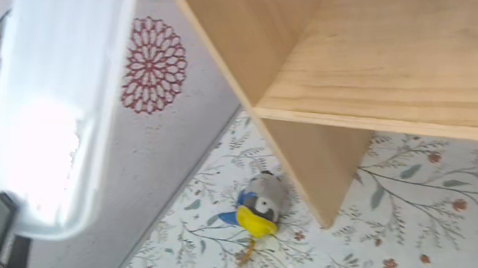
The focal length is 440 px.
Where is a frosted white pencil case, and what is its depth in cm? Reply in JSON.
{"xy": [66, 34], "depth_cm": 27.7}
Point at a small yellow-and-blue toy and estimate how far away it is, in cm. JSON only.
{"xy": [259, 212], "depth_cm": 59.4}
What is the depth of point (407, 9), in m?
0.444
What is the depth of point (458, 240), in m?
0.480
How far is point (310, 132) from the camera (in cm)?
53.3
